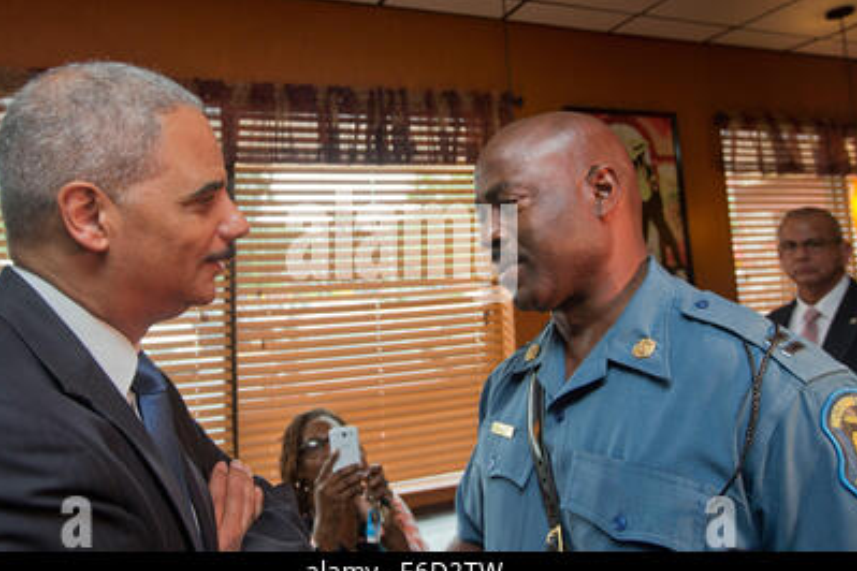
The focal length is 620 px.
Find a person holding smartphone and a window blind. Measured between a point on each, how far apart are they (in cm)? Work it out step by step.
Person holding smartphone: at (342, 492), depth ≈ 174.7 cm
Window blind: at (366, 310), depth ≈ 240.7 cm
Offset across the image ≈ 47.3 cm
Depth offset = 240.7 − 174.7 = 66.0 cm
Total distance = √(offset across the image² + depth offset²) = √(47.3² + 66.0²) = 81.2 cm
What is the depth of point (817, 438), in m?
0.873
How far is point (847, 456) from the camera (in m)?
0.859
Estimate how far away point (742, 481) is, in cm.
90.8
